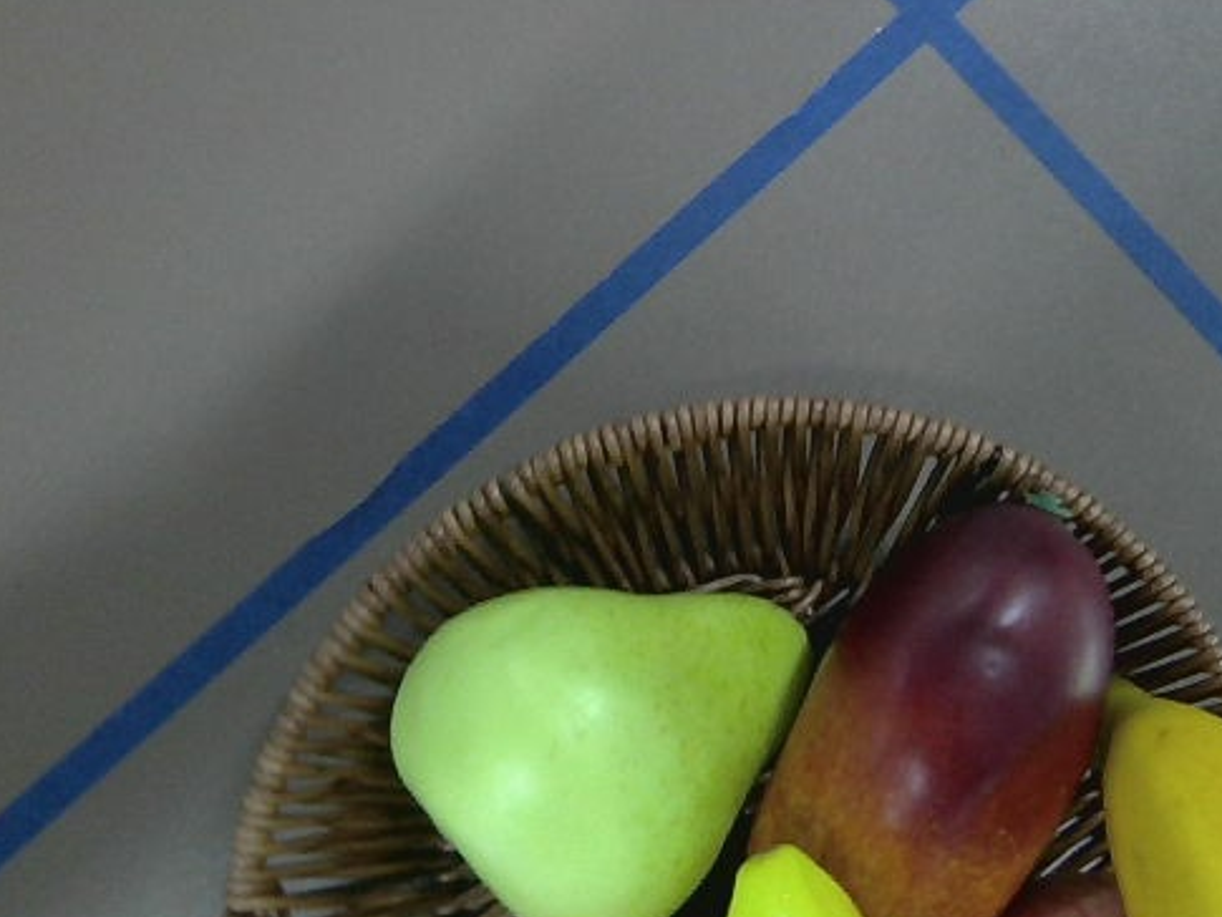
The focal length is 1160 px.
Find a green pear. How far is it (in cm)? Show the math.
Pixel: (585, 734)
Edges: (430, 641), (737, 814)
Size in the image = sqrt((737 - 430)^2 + (814 - 641)^2) = 352 px
Actual size ≈ 7.2 cm
Distance from the camera = focal length * actual size / size in the image = 1160 * 7.2 / 352 = 23.7 cm
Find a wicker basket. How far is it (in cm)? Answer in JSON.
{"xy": [356, 915], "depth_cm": 26.6}
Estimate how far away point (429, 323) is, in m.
0.293
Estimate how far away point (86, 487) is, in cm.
28.6
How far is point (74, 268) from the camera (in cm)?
28.7
